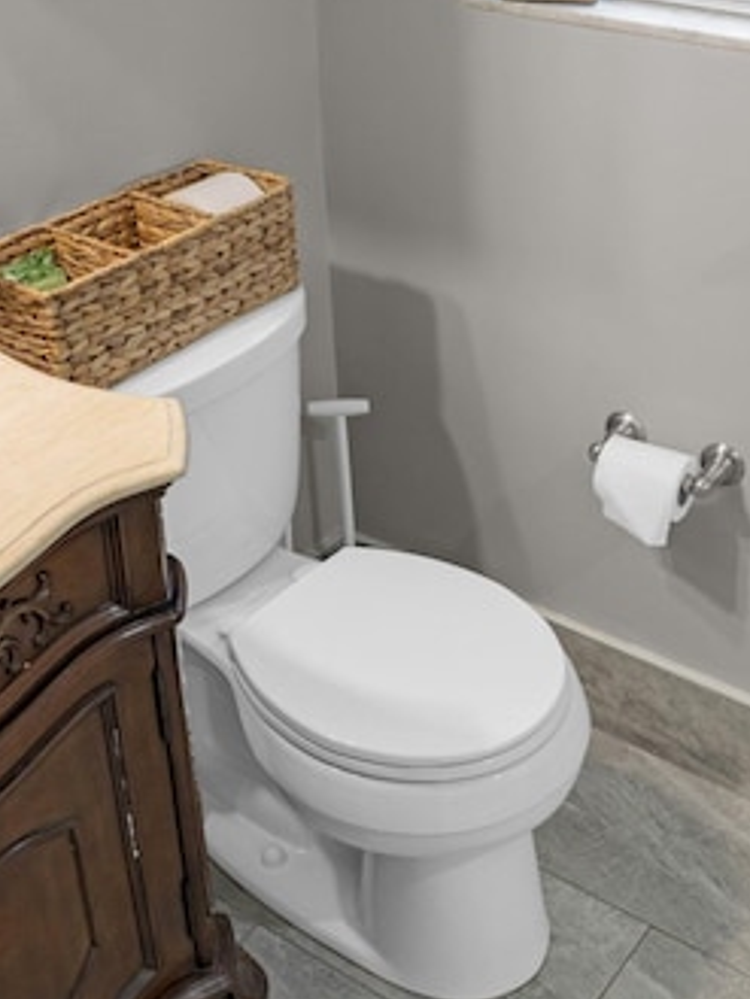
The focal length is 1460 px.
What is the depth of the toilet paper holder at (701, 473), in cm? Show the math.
Edges: (601, 435), (741, 483)
True size: about 20.3 cm
Size in the image = sqrt((741 - 601)^2 + (483 - 435)^2) = 148 px
Distance = focal length * true size / size in the image = 1460 * 20.3 / 148 = 200.3 cm
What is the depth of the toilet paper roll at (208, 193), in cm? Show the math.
Edges: (164, 198), (264, 192)
True size: about 12.7 cm
Size in the image = sqrt((264 - 164)^2 + (198 - 192)^2) = 100 px
Distance = focal length * true size / size in the image = 1460 * 12.7 / 100 = 185.4 cm
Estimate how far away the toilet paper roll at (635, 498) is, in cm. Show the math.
Edges: (591, 484), (687, 511)
True size: about 13.6 cm
Size in the image = sqrt((687 - 591)^2 + (511 - 484)^2) = 100 px
Distance = focal length * true size / size in the image = 1460 * 13.6 / 100 = 198.6 cm
